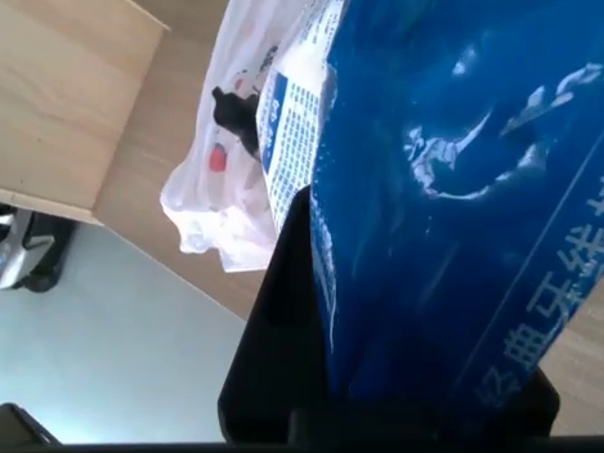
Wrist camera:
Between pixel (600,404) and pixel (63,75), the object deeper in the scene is pixel (63,75).
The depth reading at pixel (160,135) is 62.2 centimetres.
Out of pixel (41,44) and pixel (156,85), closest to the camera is pixel (41,44).
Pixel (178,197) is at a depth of 38.0 centimetres.
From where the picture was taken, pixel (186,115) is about 59.8 centimetres away.
